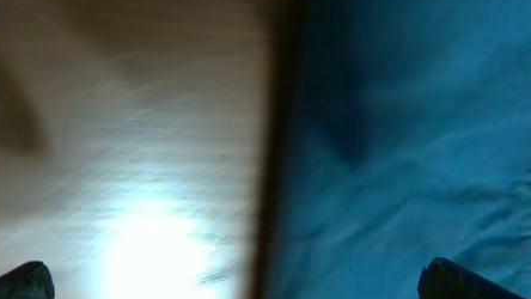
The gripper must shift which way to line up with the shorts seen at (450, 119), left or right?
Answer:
right
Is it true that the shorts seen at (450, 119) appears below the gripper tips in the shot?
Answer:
no
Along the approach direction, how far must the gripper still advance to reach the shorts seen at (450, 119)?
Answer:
8.6 centimetres
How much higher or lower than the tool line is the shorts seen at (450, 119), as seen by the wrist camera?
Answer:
up by 0.7 centimetres
